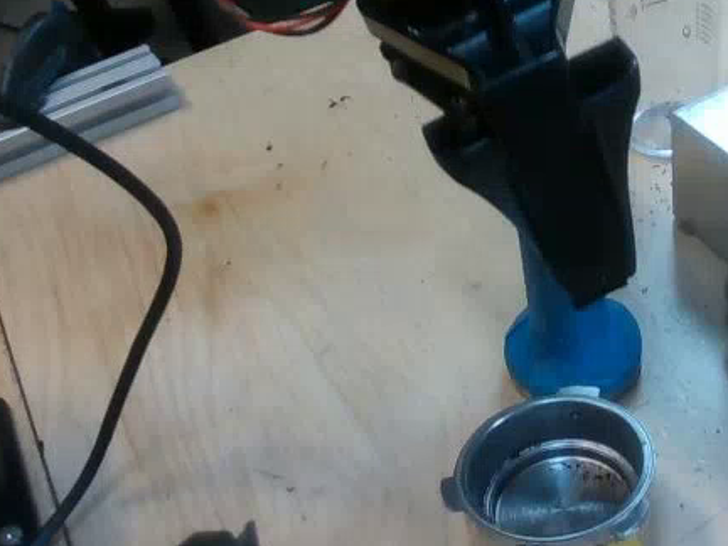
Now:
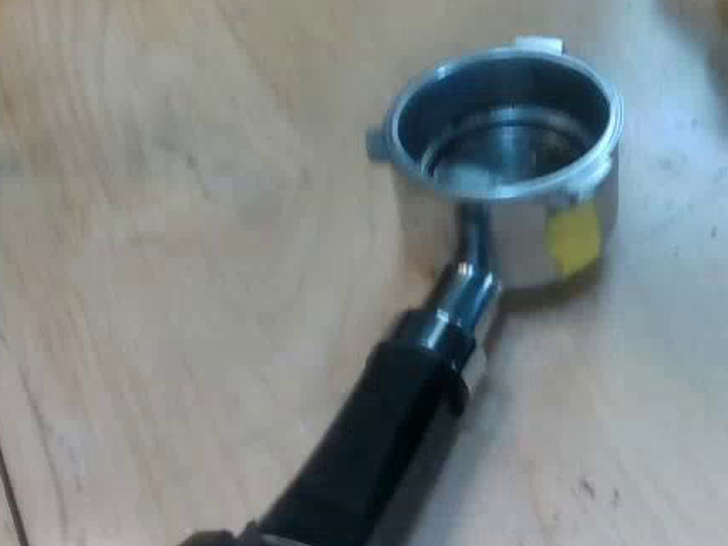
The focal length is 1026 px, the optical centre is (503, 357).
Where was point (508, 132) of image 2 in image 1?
[557, 461]
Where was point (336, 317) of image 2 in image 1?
out of view
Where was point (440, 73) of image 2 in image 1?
[498, 423]
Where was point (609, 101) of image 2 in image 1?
[643, 442]
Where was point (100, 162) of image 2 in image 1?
[213, 494]
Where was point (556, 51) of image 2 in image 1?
[595, 396]
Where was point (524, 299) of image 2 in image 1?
out of view
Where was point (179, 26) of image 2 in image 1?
[274, 362]
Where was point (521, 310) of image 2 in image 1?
out of view
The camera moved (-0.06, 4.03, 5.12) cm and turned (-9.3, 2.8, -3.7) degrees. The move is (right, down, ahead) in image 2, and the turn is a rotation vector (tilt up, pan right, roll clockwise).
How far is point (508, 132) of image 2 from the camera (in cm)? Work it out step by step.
In image 1: (557, 461)
Lens distortion: small
Corrected for the turn = (557, 461) rotated by (9.3, -2.8, 3.7) degrees = (505, 296)
Shift in y = 296 − 132 = 164 px
Pixels from centre = 296 − 357 = -61 px
Depth = (focal length × move down − pixels from centre × move ahead) ÷ shift = (1026 × 4.03 − (-61) × 5.12) ÷ 164 = (4134.78 − (-312.32)) ÷ 164 = 4447.1 ÷ 164 = 27.1 cm
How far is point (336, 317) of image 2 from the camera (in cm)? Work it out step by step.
In image 1: out of view, so can't triangulate
Depth ≈ 27.4 cm
